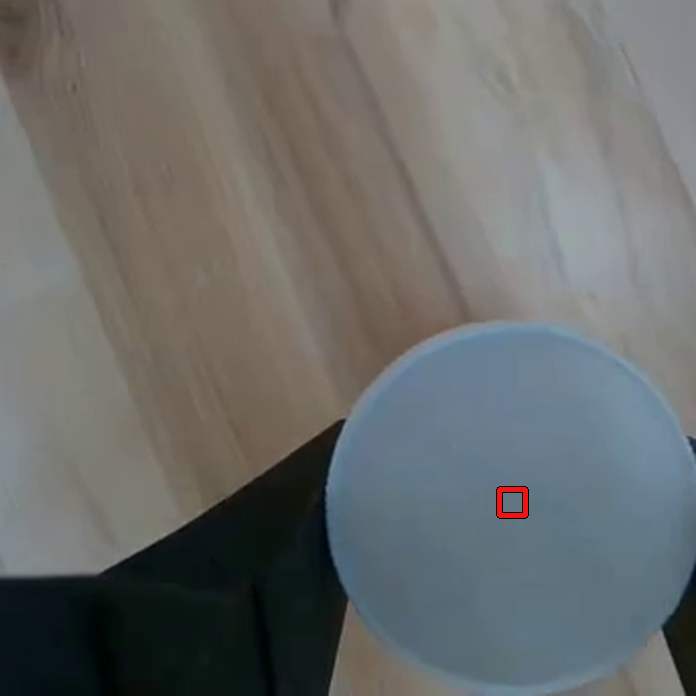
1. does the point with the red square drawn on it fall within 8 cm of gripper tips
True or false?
True
